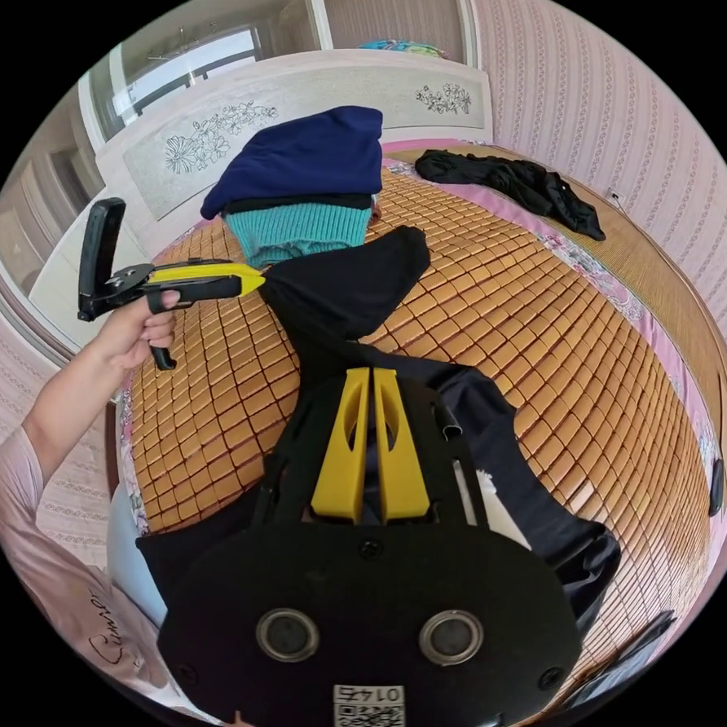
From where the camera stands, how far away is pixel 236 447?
0.19 metres

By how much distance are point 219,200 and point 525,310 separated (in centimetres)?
42.0

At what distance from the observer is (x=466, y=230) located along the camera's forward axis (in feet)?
1.02

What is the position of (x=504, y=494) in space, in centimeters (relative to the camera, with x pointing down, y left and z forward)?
(10.7, -11.6, 14.9)

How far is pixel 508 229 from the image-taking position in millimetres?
301

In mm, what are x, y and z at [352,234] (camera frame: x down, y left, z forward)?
(-166, 15, 269)

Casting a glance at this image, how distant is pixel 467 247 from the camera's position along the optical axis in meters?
0.28

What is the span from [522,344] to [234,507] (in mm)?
321

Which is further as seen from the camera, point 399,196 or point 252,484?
point 399,196

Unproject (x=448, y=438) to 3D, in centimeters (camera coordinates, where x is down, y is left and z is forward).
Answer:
(2.7, -3.1, 7.7)

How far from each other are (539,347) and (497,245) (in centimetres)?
17.2

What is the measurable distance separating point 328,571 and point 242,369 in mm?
232

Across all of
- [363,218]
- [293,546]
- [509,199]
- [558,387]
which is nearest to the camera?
[293,546]

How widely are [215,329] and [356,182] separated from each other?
0.26 meters

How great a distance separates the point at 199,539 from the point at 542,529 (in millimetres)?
314

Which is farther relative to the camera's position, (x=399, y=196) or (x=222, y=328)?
(x=399, y=196)

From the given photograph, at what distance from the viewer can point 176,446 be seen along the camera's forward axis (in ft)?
0.65

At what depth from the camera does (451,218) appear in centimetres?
33.1

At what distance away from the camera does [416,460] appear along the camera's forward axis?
0.226 feet

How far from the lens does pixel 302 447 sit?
7.4 centimetres

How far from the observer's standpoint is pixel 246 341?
247mm

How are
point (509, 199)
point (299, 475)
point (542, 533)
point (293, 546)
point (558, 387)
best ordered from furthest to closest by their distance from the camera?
1. point (509, 199)
2. point (558, 387)
3. point (542, 533)
4. point (299, 475)
5. point (293, 546)

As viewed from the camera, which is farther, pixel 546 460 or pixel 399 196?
pixel 399 196
